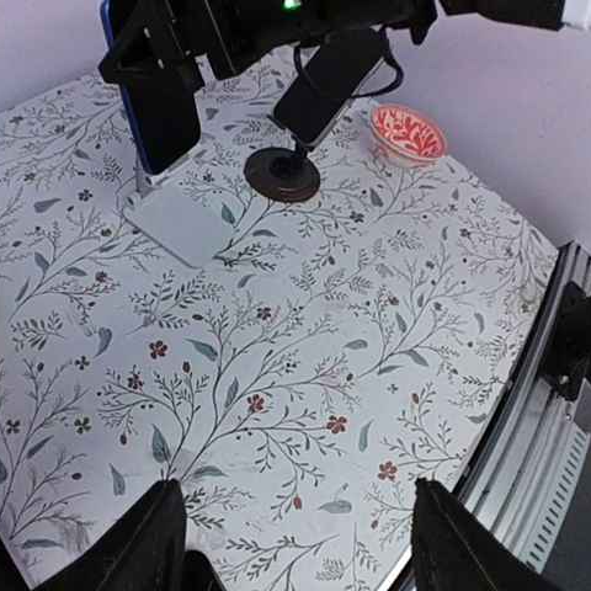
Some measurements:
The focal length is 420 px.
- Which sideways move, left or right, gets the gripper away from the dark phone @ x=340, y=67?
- Left
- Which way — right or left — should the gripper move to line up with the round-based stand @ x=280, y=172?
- Left
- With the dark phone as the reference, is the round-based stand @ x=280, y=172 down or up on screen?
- Down
